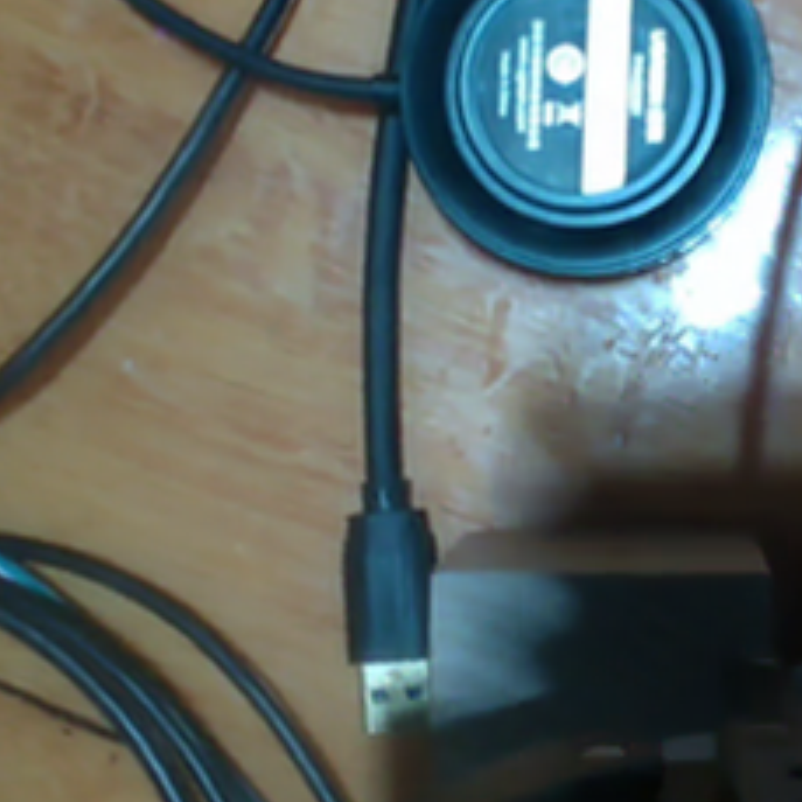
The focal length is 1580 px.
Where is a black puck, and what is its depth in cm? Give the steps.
Location: (586, 61)
Opposite edges: (404, 91), (768, 91)
Span in the image = 768 - 404 = 364 px
Physical span: about 5.8 cm
Depth = focal length * physical span / span in the image = 1580 * 5.8 / 364 = 25.2 cm
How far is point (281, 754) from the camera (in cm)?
27.4
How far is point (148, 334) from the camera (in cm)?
27.8
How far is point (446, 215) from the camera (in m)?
0.274
